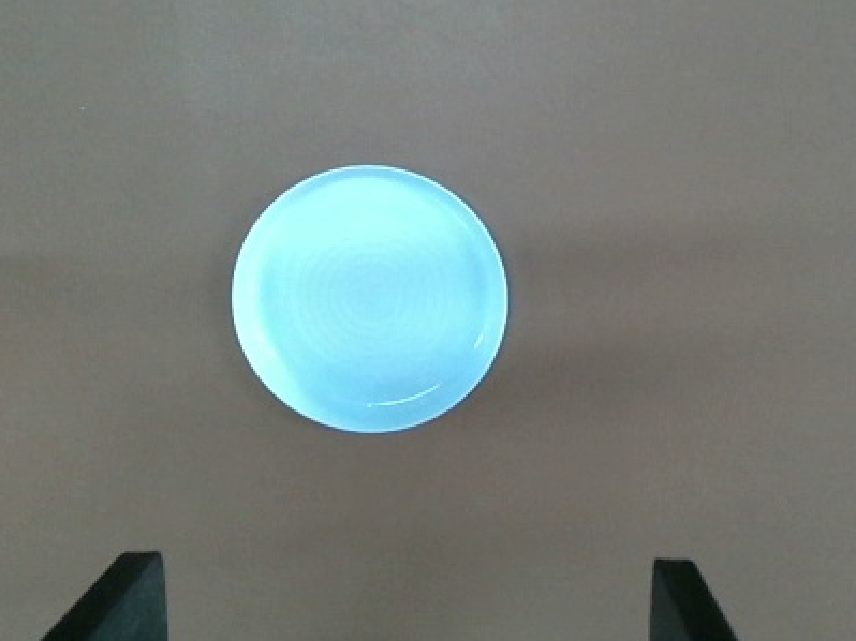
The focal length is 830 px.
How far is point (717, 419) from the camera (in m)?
0.607
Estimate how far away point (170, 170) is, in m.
0.557
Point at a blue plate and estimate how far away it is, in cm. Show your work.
Location: (367, 281)
Edges: (273, 202), (466, 395)
Size in pixels = √((466 − 273)² + (395 − 202)²) = 273 px
Real size ≈ 18.6 cm
Depth = focal length × real size / size in pixels = 830 × 18.6 / 273 = 56.5 cm
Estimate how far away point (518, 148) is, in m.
0.564
